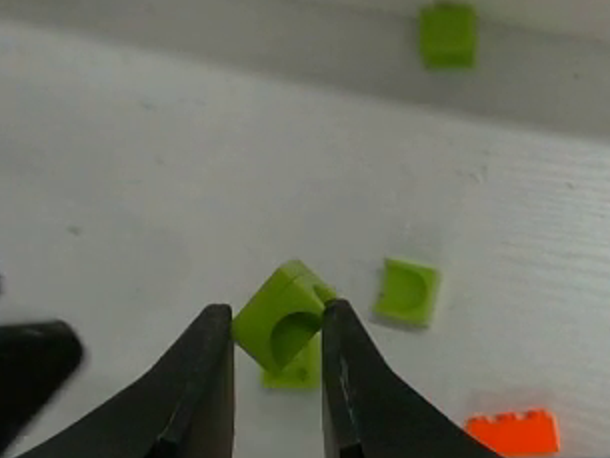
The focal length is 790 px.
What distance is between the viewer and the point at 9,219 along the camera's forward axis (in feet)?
0.911

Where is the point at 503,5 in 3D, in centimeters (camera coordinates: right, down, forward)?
(5.6, -6.3, 22.1)

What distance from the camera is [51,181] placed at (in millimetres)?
276

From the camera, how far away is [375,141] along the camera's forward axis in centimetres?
24.6

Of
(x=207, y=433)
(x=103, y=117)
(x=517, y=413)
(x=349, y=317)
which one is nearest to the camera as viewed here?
(x=207, y=433)

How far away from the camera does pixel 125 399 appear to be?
0.098 metres

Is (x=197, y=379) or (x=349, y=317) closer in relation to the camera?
(x=197, y=379)

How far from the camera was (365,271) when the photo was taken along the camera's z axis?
0.784 ft

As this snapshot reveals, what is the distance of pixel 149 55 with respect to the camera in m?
0.274

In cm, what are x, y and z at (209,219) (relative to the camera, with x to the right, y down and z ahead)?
(-3.1, -0.3, 25.6)

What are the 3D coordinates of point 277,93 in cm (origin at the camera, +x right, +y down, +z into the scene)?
(-0.9, -4.4, 25.8)

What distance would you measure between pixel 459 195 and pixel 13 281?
0.154m

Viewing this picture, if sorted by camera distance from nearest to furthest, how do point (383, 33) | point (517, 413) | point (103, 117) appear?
point (517, 413) → point (383, 33) → point (103, 117)

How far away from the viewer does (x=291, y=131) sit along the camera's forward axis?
25.4 cm

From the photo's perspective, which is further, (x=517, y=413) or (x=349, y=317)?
(x=517, y=413)

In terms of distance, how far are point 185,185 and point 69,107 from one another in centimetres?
5.6

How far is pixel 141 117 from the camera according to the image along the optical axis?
0.887 ft

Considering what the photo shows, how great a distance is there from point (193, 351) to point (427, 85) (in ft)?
0.500

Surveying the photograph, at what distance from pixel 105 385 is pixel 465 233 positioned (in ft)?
0.407

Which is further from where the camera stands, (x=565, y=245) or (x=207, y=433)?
(x=565, y=245)

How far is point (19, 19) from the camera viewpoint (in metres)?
0.293

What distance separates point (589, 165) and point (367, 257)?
70mm

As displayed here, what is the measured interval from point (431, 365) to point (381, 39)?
0.338ft
